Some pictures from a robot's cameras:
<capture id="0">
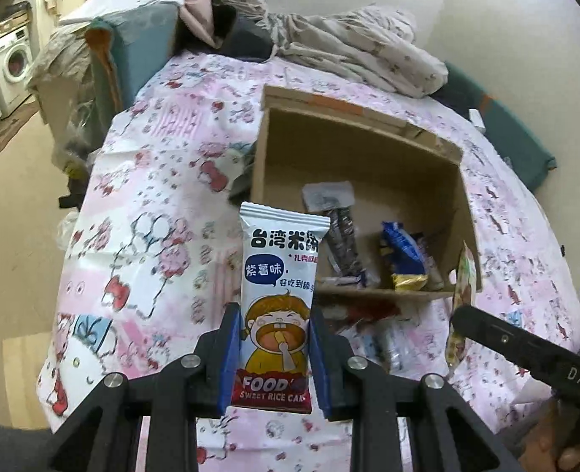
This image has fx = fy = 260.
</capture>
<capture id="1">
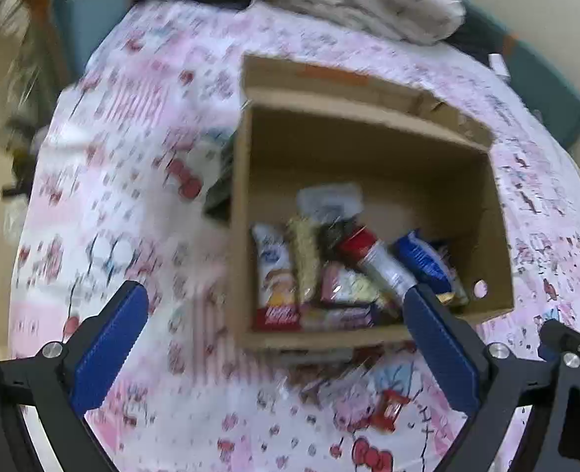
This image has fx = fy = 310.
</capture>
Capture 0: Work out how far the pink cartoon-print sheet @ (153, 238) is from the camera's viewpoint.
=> 28.5 centimetres.
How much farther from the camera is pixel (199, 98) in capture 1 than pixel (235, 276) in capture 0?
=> 13.4 centimetres.
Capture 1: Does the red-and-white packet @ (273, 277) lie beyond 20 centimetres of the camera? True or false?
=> True.
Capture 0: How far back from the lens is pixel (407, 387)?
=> 6.5 centimetres.
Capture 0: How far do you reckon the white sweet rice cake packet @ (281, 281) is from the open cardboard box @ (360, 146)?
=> 25.1 centimetres.
